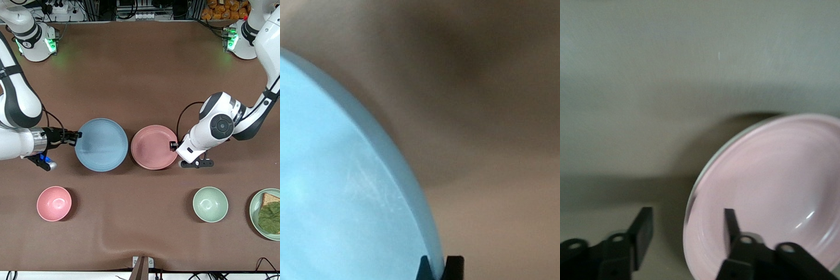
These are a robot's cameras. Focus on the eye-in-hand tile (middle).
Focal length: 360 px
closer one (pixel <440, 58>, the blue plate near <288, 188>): the blue plate near <288, 188>
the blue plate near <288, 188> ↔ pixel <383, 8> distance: 144mm
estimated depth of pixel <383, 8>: 263mm
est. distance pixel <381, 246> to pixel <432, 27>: 156mm
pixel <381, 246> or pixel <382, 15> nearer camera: pixel <381, 246>
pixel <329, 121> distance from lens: 161mm
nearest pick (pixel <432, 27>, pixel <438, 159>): pixel <432, 27>
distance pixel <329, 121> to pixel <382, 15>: 135mm
